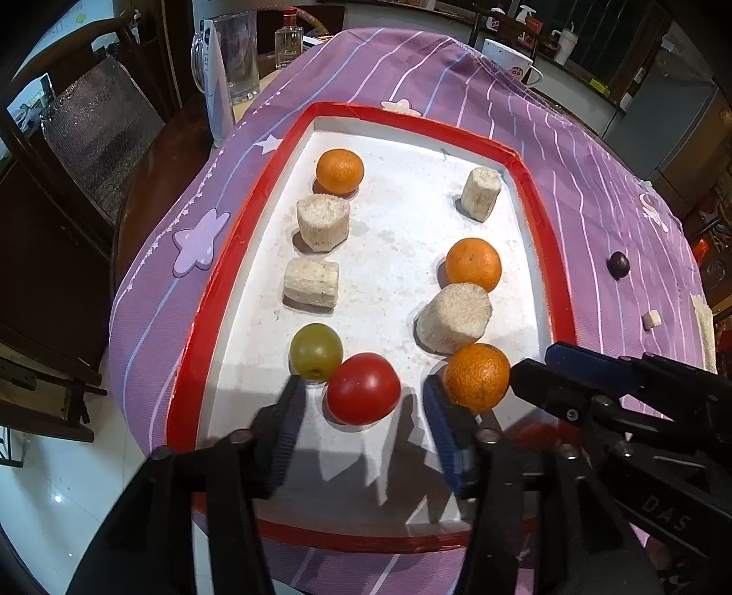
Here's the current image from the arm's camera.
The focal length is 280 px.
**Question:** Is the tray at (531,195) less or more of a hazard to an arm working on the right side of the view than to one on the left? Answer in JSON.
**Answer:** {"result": "more"}

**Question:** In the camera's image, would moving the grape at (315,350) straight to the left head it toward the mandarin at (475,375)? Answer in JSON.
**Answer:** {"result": "no"}

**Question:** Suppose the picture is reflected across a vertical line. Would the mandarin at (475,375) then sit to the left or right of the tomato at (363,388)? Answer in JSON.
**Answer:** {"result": "left"}

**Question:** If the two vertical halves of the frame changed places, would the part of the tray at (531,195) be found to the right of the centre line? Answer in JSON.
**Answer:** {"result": "no"}

